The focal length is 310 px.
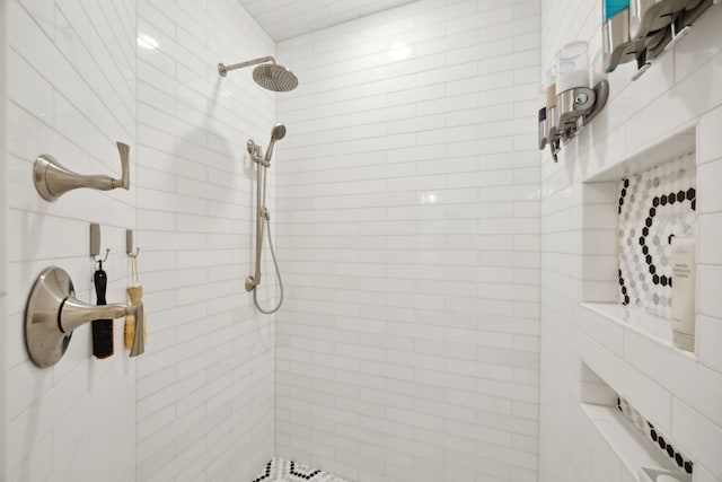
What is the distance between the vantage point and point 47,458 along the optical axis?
591mm

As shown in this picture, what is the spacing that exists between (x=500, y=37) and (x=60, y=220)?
1955 mm

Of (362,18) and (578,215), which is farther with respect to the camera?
(362,18)

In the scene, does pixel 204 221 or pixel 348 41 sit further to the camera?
pixel 348 41

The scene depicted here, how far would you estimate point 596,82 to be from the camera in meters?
0.91

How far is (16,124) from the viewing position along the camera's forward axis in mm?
498

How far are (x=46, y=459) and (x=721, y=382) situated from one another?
3.82ft

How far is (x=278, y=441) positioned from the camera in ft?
6.86

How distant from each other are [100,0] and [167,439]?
1.61m

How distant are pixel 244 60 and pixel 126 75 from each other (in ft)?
3.00

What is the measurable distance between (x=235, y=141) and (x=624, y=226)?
71.4 inches

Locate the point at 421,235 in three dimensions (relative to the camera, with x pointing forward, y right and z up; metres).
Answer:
(1.78, 0.34, 0.03)

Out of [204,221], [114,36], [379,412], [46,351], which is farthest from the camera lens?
[379,412]

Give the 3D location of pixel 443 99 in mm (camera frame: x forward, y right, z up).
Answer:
(1737, 461, 783)

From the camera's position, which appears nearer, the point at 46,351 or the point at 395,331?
the point at 46,351

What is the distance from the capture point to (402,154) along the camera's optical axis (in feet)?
5.97

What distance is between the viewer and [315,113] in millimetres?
2031

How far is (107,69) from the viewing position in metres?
0.93

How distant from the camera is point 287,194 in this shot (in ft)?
6.88

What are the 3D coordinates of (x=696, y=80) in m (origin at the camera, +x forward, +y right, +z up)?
(0.53, 0.57, 0.27)

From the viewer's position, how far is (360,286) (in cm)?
191

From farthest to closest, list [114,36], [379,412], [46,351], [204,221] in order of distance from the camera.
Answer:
[379,412] → [204,221] → [114,36] → [46,351]

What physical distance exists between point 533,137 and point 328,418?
2.00 m
